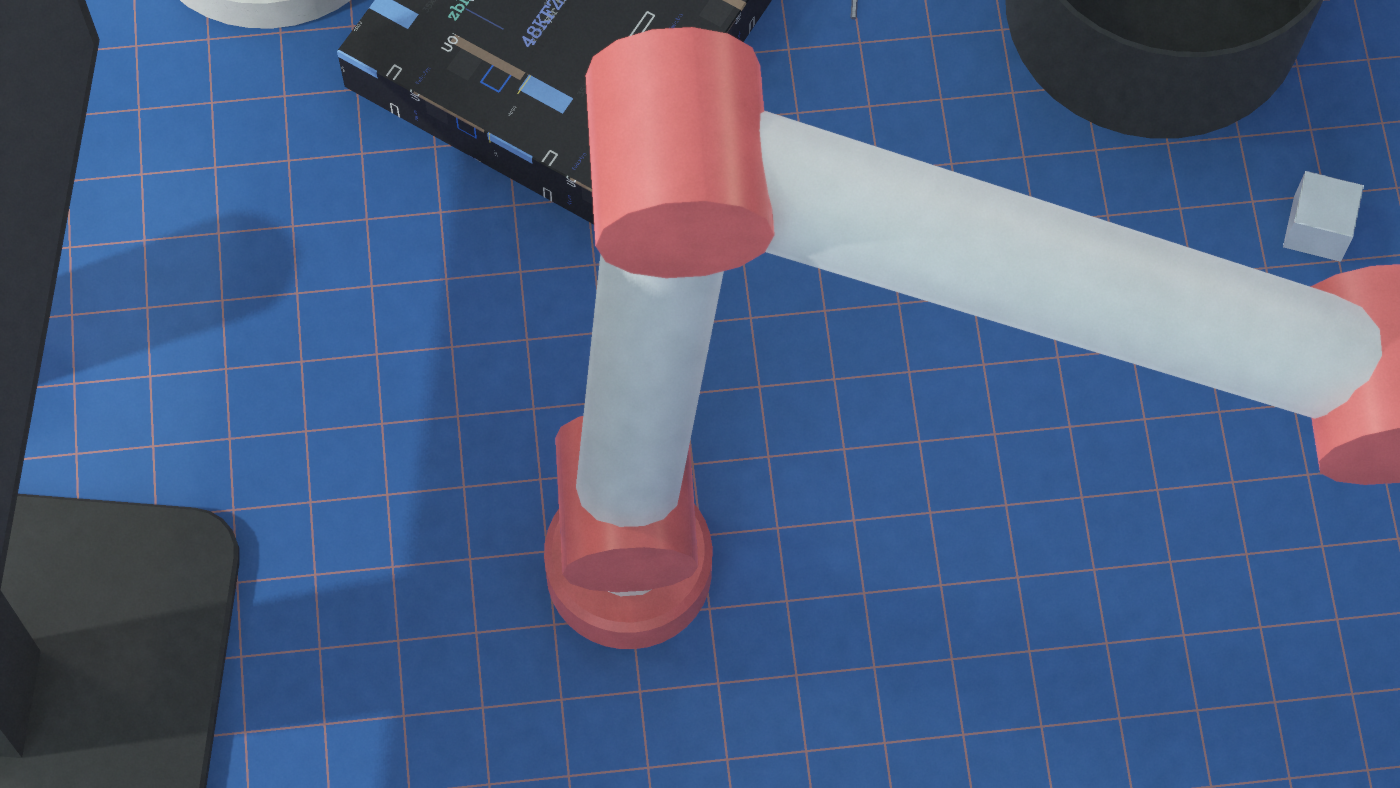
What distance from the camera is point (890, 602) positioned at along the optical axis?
1.48 metres

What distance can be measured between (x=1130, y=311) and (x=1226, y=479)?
0.42 m

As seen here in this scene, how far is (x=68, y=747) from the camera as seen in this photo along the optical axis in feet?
4.72

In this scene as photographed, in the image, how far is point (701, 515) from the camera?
1.47m

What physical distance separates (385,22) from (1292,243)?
0.50m

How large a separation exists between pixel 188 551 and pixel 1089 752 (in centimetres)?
46.3

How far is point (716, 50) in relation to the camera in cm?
104.8

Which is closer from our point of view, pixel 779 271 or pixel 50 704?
pixel 50 704

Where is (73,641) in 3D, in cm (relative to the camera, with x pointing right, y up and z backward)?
(-31.2, -12.3, -146.1)

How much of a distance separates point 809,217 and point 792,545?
1.502 ft

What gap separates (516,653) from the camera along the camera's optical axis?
1471 millimetres

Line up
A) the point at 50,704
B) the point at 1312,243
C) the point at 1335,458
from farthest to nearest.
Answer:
1. the point at 1312,243
2. the point at 50,704
3. the point at 1335,458

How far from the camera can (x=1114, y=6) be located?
161.2cm

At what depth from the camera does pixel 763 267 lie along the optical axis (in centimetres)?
155.4

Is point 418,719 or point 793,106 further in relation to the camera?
point 793,106

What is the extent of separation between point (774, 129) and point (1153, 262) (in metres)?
0.16

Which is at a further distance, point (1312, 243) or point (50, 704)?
point (1312, 243)

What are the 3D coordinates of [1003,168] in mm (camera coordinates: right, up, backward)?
(163, 121, -1578)

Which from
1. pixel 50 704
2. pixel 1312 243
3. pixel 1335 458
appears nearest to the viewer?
pixel 1335 458

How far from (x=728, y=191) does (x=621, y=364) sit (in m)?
0.18

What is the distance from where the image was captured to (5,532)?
1334 mm

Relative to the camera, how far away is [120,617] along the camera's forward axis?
1.47 metres

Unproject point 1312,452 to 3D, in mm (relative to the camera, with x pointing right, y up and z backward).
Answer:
(317, -30, -1517)
